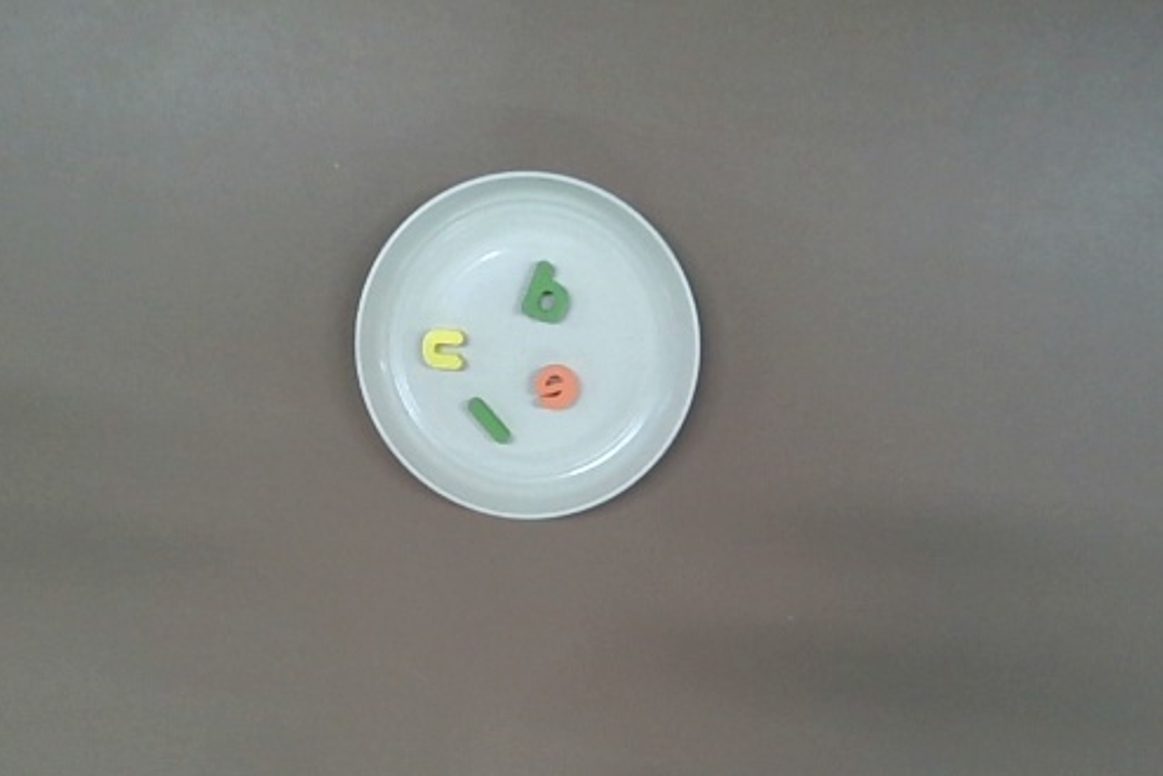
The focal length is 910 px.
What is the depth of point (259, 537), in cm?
58.7
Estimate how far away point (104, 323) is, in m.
0.55
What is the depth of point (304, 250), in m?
0.54
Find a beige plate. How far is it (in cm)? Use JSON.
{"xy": [621, 455], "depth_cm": 55.2}
